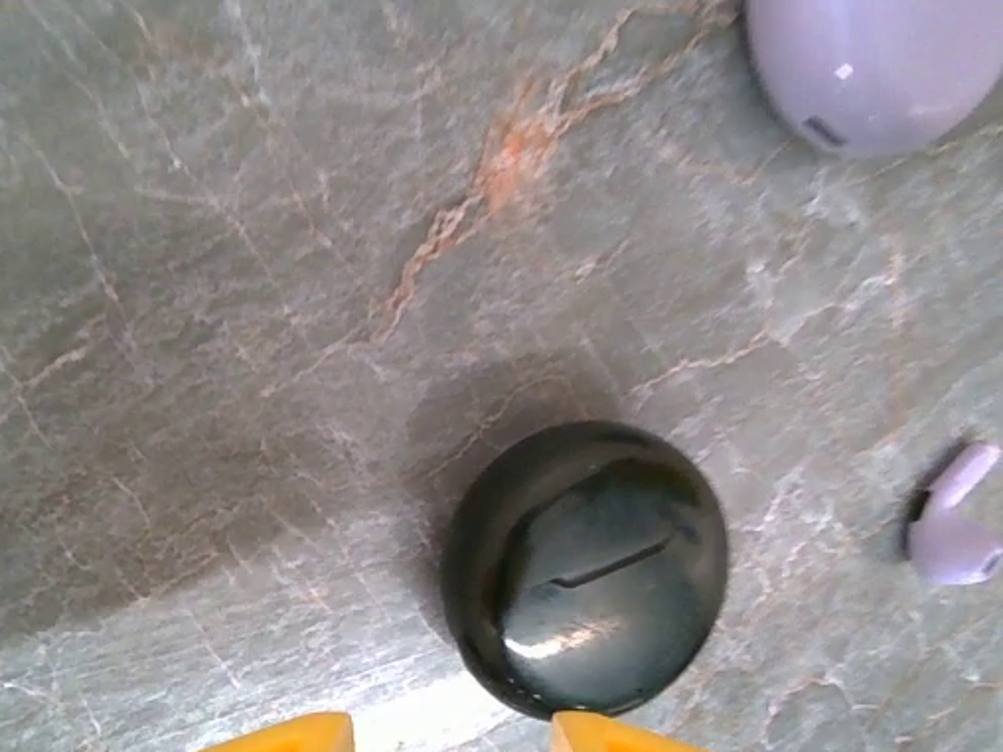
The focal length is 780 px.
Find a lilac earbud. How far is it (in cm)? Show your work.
Pixel: (952, 551)
Edges: (951, 464), (958, 584)
Span in pixels = √((958 − 951)² + (584 − 464)²) = 120 px
Physical span ≈ 2.6 cm
Depth = focal length × physical span ÷ span in pixels = 780 × 2.6 ÷ 120 = 16.9 cm
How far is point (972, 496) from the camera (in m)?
0.176
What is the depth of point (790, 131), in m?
0.138
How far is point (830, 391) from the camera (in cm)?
15.4
